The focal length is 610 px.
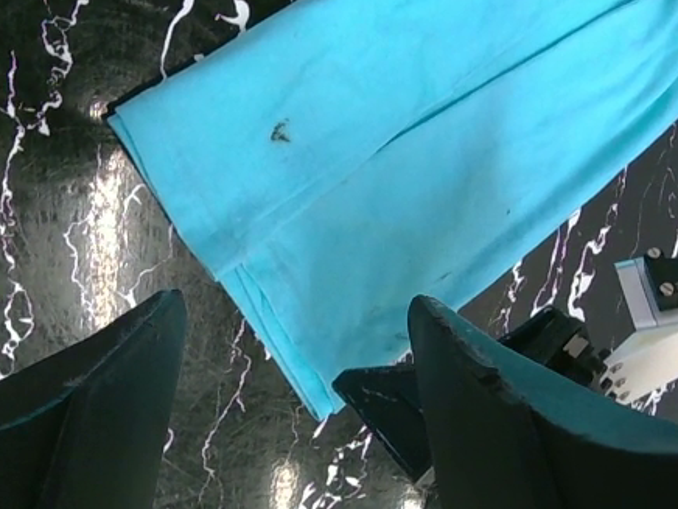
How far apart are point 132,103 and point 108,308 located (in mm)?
95

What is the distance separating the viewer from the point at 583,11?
36.9 centimetres

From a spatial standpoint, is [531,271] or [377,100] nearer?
[377,100]

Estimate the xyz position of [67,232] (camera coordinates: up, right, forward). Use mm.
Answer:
(9, -117, 255)

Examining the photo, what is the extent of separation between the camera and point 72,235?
0.841 ft

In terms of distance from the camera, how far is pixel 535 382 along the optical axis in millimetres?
93

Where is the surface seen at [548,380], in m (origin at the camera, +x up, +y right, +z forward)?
(-0.019, 0.032, 0.095)

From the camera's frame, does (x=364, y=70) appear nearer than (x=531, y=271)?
Yes

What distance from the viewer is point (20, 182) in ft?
0.784

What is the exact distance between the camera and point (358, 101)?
1.011ft

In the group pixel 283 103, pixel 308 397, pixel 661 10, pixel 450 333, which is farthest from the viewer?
pixel 661 10

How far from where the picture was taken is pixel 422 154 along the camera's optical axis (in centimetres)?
34.0

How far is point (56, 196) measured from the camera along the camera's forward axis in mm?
248

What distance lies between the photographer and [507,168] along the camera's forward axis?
14.91 inches

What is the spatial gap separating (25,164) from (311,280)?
0.152 m

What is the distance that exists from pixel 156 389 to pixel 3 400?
0.150ft

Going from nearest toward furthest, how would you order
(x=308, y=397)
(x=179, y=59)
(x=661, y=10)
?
(x=179, y=59), (x=308, y=397), (x=661, y=10)

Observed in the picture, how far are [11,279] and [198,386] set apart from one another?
109 millimetres

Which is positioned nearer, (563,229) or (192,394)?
(192,394)

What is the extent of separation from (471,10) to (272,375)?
227 millimetres

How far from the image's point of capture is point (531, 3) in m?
0.345

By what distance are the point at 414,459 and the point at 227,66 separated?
0.196 metres

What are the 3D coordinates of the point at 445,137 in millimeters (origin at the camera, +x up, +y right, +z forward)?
(66, 60, 345)
